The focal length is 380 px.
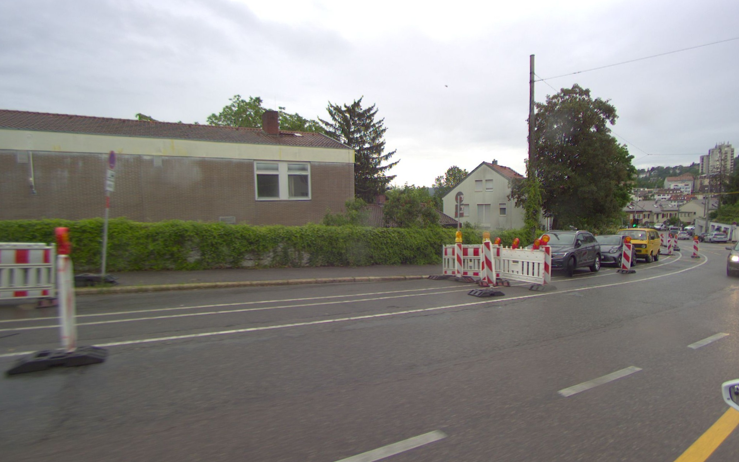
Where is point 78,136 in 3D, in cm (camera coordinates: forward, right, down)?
(1712, -1299, -405)

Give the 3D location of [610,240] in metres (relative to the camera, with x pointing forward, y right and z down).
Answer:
(15.88, 10.09, 0.38)

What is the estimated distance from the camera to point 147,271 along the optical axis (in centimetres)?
1010

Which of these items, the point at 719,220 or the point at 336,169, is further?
the point at 719,220

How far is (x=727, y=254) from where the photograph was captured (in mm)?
14983

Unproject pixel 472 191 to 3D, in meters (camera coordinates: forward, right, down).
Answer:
(45.50, 12.35, -4.46)

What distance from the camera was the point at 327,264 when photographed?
1297 cm

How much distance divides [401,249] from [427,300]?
6.85 meters

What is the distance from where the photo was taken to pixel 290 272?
11.0 meters

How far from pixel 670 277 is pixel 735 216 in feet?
221

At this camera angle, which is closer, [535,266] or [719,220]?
[535,266]

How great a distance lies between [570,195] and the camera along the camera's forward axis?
3661cm

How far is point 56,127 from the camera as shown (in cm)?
1751

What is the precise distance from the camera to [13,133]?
16.1 m

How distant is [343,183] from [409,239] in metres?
9.67

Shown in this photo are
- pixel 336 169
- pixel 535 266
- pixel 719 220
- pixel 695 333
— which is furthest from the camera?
pixel 719 220

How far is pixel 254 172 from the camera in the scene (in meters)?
21.0

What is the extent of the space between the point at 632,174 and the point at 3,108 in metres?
51.1

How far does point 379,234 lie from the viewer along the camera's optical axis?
14.4 meters

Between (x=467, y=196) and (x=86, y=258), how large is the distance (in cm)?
4091

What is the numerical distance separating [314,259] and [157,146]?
11.2 metres

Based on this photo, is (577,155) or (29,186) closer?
(29,186)

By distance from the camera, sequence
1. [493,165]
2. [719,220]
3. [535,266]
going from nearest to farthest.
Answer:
[535,266] → [493,165] → [719,220]
